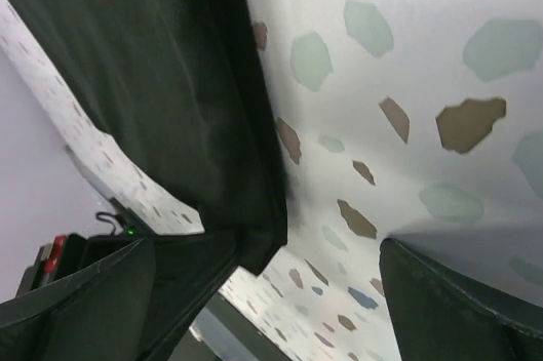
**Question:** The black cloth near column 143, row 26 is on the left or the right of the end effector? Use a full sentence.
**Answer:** Horizontally, the black cloth near column 143, row 26 is offset from the gripper to the left.

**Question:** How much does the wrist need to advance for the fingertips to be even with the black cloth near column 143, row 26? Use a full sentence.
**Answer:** The remaining forward travel before the fingers are even with the black cloth near column 143, row 26 is 3.2in.

